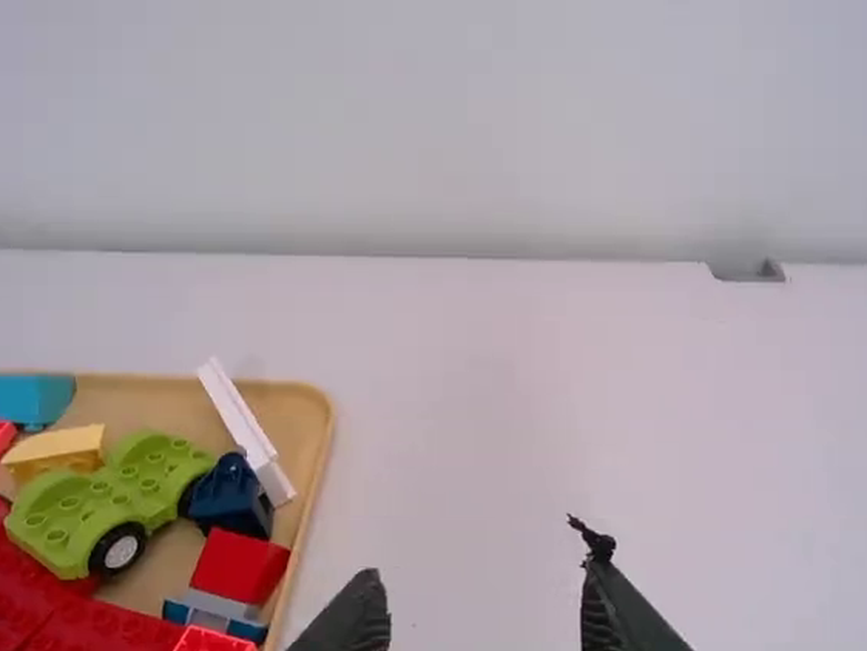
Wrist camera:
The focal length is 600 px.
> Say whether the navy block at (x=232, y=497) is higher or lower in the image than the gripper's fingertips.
higher
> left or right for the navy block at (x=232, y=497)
left
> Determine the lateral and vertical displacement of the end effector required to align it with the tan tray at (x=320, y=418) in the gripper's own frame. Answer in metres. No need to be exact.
left 0.10 metres, down 0.12 metres
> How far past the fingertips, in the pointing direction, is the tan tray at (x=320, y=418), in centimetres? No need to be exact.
27 centimetres
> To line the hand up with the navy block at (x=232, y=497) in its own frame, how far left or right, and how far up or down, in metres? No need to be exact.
left 0.13 metres, down 0.12 metres
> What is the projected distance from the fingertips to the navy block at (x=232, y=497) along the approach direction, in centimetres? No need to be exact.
18 centimetres
